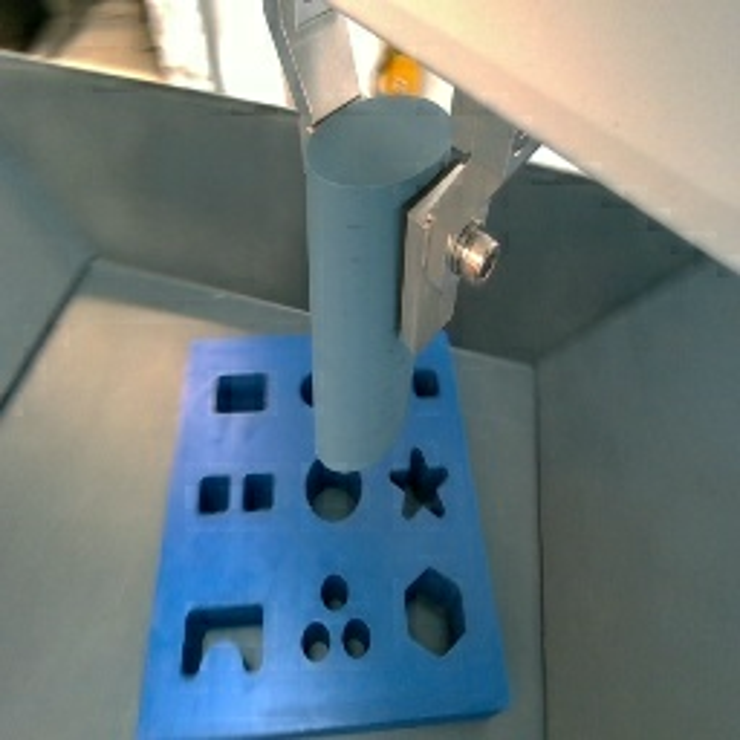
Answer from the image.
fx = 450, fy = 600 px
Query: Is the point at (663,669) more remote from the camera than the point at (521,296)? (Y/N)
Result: N.
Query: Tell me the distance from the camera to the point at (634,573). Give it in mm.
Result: Approximately 311 mm.
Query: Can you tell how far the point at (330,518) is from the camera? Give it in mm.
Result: Approximately 373 mm.
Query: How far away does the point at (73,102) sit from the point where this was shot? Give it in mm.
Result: Approximately 403 mm.
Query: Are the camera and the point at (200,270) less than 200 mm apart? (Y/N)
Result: N.
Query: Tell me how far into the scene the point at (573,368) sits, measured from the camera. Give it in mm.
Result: Approximately 419 mm.
